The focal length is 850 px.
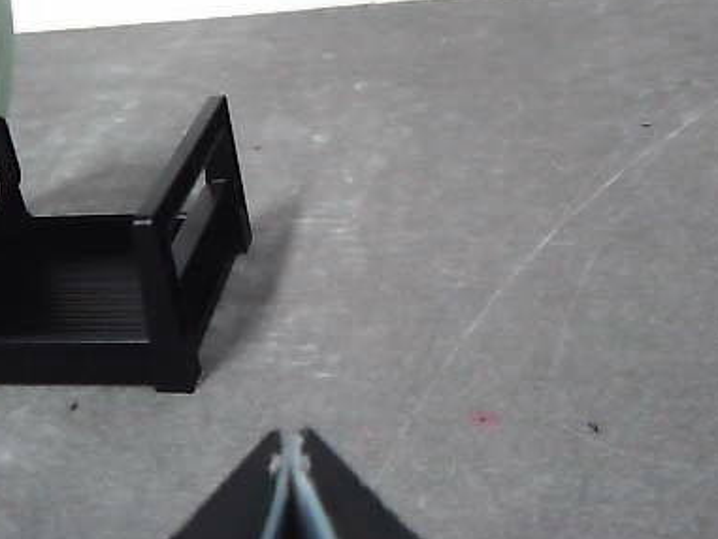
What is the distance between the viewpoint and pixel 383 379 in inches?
12.94

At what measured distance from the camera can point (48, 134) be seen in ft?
1.87

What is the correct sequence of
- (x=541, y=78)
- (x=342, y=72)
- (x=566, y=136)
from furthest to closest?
(x=342, y=72)
(x=541, y=78)
(x=566, y=136)

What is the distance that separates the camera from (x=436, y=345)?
343 millimetres

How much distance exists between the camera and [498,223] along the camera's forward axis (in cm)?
41.8

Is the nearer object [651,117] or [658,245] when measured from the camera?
[658,245]

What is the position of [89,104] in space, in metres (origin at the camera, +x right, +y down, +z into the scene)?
(-0.196, -0.121, 0.609)

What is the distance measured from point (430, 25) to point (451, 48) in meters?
0.06

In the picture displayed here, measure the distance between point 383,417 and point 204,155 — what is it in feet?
0.44

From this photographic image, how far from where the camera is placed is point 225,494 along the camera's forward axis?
10.3 cm

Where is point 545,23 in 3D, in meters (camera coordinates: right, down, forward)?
(0.139, -0.184, 0.657)

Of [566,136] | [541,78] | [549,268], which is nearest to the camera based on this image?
[549,268]

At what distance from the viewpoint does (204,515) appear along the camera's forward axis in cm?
9.7

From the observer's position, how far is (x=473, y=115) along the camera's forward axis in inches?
20.77

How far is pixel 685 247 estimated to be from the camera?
1.267 feet

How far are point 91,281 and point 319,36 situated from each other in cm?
36.1

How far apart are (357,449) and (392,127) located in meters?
0.27

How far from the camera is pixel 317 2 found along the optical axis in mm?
763

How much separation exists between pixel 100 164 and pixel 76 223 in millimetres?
112

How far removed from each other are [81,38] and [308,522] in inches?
28.63

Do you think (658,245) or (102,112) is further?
(102,112)

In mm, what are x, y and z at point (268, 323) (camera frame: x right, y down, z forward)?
(-39, 23, 366)
